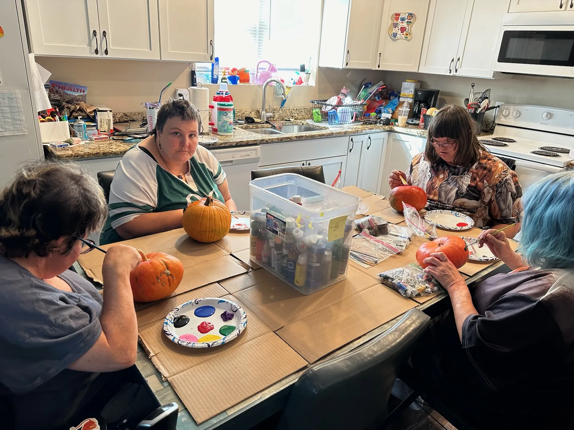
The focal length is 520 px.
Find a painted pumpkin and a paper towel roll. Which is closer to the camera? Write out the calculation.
Painted pumpkin: at (155, 276), depth: about 145.4 cm
Paper towel roll: at (201, 104), depth: about 328.9 cm
Comparison: 145.4 < 328.9
Answer: painted pumpkin
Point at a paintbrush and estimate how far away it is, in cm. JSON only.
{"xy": [493, 234], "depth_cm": 179.3}
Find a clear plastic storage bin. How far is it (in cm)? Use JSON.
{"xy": [301, 230], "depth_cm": 153.6}
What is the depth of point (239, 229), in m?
1.987
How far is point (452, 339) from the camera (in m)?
1.661
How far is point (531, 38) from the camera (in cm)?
334.9
